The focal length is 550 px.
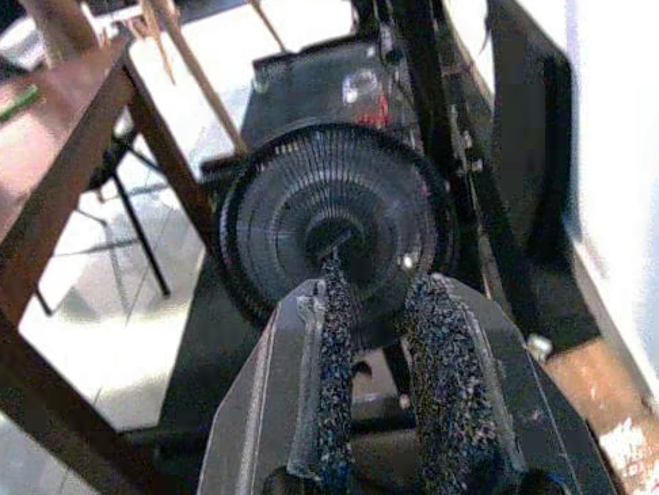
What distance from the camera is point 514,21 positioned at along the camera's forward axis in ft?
3.190

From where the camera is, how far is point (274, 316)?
0.090 m

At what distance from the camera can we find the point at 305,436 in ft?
0.226

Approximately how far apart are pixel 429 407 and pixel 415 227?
68.8 cm

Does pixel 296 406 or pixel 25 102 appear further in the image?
pixel 25 102

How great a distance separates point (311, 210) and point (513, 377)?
69.0 cm

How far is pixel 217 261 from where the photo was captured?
2.512ft

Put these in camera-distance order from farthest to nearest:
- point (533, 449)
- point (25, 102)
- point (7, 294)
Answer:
point (25, 102) > point (7, 294) > point (533, 449)

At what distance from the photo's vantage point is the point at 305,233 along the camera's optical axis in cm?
75.7

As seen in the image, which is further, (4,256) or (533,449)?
(4,256)

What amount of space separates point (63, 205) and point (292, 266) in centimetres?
30.8

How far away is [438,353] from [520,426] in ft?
0.073

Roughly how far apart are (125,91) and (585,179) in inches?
32.85

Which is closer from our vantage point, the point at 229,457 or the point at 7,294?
the point at 229,457

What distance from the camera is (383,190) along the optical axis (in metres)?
0.754

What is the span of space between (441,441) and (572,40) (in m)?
0.817

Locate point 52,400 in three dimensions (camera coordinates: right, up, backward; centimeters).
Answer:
(-30.3, -16.7, -60.3)

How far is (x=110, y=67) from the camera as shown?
101.8cm

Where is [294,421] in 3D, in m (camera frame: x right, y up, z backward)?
(-0.004, -0.022, -0.070)

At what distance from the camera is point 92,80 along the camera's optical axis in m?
0.973

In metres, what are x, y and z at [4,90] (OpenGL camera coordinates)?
(-0.638, 0.309, -1.064)

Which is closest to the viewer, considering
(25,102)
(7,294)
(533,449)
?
(533,449)

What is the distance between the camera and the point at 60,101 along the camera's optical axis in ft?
3.042
